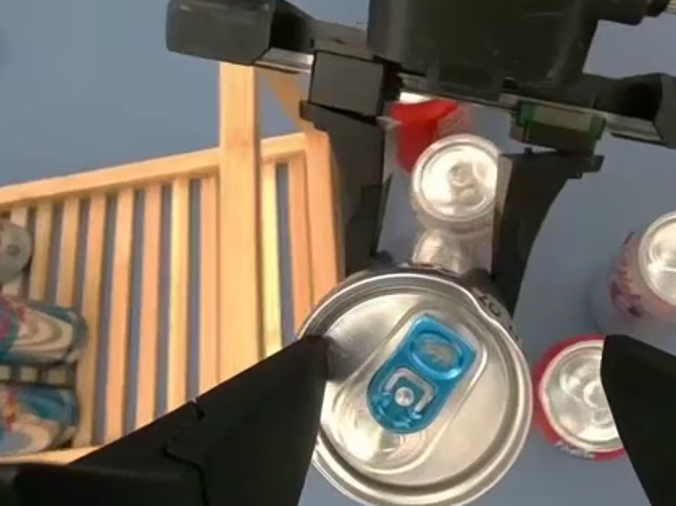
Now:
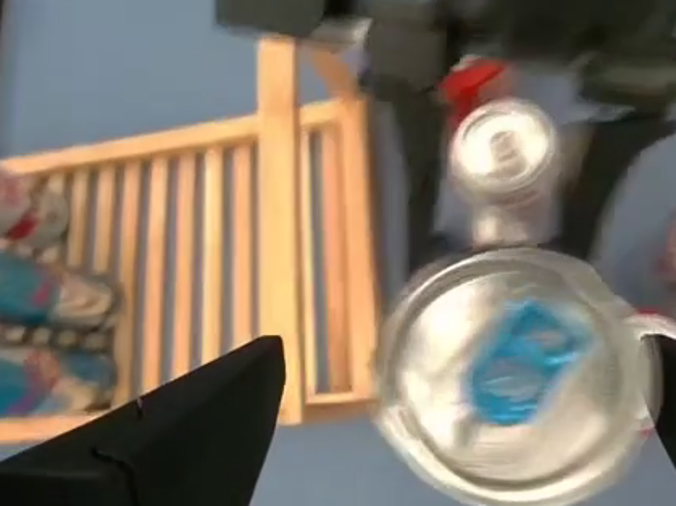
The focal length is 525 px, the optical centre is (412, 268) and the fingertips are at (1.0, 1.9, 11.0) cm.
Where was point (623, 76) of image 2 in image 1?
[546, 116]
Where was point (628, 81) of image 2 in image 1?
[551, 121]
